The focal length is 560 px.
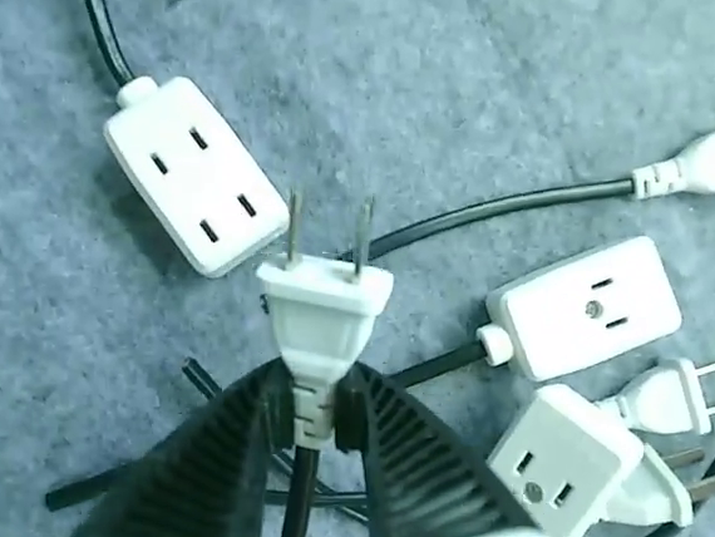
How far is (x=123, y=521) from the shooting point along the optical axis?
0.080 meters

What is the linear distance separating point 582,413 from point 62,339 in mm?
144

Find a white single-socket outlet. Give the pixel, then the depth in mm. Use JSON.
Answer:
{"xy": [581, 305], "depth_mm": 164}

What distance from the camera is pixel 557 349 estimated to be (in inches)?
6.40

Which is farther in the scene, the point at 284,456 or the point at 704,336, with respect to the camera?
the point at 704,336

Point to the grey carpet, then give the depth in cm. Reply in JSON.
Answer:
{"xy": [468, 73], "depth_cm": 18.5}

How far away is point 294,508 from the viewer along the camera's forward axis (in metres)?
0.124

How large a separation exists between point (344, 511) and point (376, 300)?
0.285ft

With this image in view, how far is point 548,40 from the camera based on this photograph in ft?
0.623

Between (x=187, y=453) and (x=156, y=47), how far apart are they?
0.423 ft

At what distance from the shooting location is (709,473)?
0.182 metres

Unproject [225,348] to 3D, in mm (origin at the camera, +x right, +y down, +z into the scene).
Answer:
(-40, 24, 169)

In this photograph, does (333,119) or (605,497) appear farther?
(333,119)

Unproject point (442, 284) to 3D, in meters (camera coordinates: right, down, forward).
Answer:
(0.027, 0.005, 0.180)

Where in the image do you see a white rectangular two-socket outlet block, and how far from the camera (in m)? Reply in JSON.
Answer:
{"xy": [192, 173], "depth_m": 0.153}

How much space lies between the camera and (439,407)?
0.177m

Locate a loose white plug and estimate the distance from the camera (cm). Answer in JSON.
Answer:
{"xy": [667, 399], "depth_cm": 17.6}

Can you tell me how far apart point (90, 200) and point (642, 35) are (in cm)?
18.8

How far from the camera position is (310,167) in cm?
17.6

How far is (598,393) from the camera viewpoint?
184mm

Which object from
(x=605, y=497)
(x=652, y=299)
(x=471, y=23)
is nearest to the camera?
(x=605, y=497)
